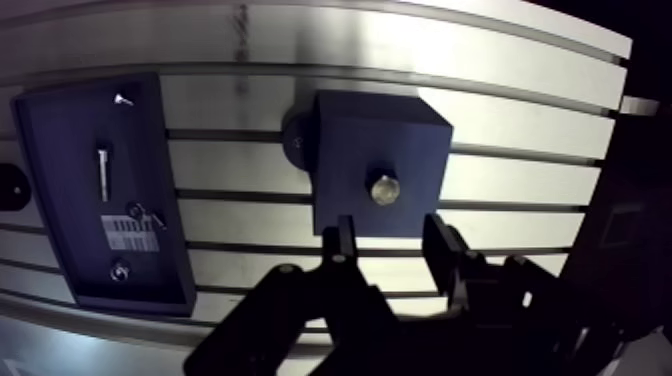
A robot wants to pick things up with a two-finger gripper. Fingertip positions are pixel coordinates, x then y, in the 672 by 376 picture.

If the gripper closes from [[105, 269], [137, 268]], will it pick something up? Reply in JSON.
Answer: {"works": true}

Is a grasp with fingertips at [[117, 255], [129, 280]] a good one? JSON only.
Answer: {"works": true}

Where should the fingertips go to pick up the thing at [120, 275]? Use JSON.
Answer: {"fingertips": [[101, 269], [142, 267]]}

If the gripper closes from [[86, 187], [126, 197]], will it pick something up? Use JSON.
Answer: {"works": true}

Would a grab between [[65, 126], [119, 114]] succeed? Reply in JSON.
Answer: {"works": false, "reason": "misses"}

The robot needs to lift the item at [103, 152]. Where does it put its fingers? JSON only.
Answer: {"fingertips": [[86, 182], [129, 156]]}

